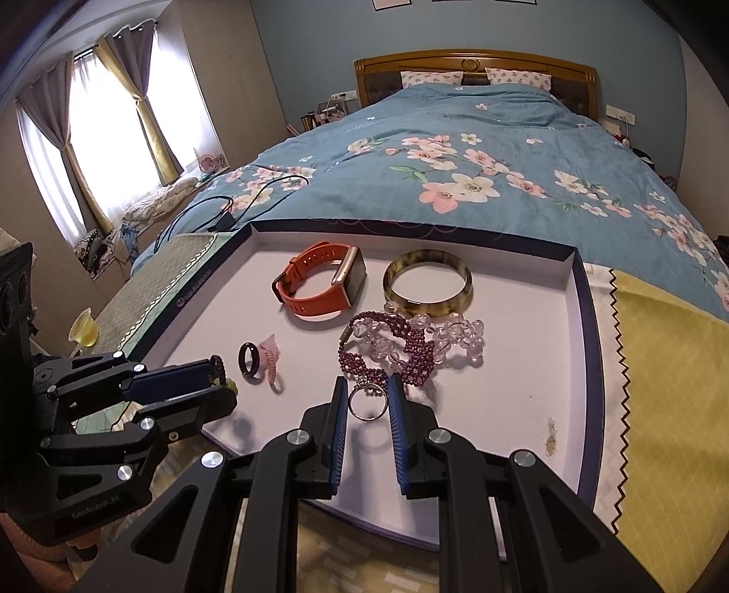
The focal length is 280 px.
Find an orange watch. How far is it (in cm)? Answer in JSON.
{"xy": [347, 283], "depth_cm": 18.2}
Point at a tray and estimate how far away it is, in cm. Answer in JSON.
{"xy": [535, 394], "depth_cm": 12.6}
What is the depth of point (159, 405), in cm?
9.9
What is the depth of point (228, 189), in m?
0.793
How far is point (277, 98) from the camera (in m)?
2.073
